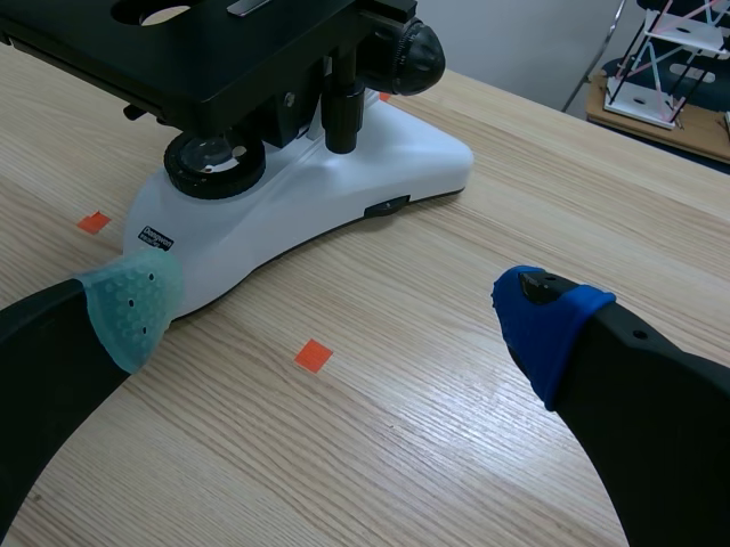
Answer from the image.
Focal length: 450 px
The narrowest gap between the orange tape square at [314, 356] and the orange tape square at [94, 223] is 19.5 cm.
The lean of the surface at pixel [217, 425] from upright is 90°.
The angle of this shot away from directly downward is 35°.
